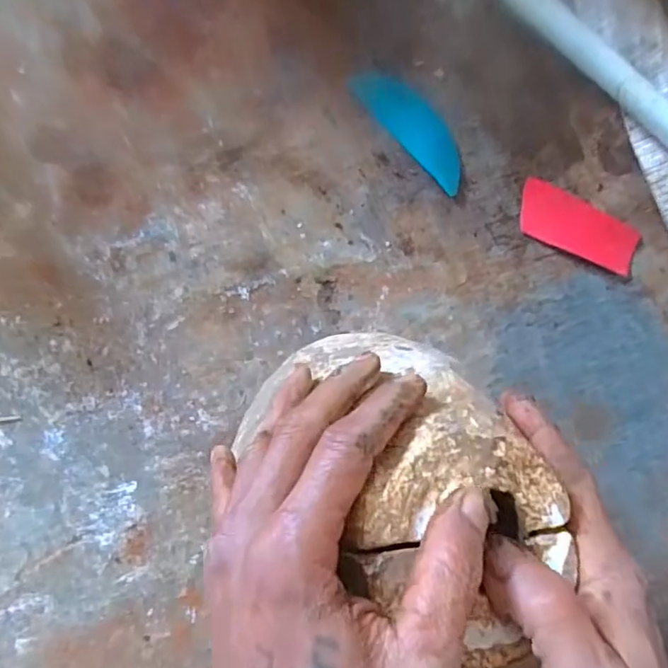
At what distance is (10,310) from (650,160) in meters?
0.536

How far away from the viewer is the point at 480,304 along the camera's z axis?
17.78 inches

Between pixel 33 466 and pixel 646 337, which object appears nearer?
pixel 33 466

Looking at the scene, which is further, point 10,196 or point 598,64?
point 598,64

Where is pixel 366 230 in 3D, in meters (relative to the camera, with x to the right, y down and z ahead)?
(0.026, -0.084, 0.443)

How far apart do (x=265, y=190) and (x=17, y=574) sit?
34.0 cm

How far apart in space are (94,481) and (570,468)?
33.1cm

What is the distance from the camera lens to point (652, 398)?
0.465 meters

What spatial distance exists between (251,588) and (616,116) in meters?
0.485

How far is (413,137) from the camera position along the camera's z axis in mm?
452

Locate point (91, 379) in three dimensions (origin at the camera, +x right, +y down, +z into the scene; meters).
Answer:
(-0.183, 0.034, 0.413)

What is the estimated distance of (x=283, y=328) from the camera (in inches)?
17.01

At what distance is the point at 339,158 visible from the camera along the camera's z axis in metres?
0.444

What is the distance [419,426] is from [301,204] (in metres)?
0.269

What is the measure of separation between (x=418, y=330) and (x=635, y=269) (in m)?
0.201

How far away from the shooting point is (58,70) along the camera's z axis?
0.415m

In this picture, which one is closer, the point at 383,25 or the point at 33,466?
the point at 33,466

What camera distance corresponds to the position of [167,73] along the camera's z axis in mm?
427

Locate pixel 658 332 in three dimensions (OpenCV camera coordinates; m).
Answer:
(0.279, -0.001, 0.470)

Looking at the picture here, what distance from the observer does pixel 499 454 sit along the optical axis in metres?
0.220

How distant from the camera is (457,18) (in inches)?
18.11
